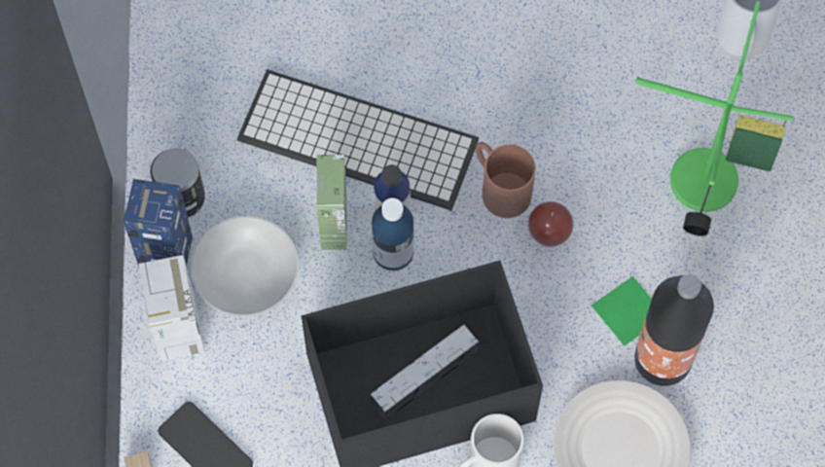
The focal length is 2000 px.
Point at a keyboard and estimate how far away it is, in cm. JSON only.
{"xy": [358, 135], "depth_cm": 314.2}
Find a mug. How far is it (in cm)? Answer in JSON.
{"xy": [507, 179], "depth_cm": 312.5}
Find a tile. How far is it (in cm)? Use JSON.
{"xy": [624, 309], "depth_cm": 304.4}
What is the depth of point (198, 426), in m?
2.966
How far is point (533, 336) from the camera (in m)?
3.030
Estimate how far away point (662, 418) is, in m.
2.968
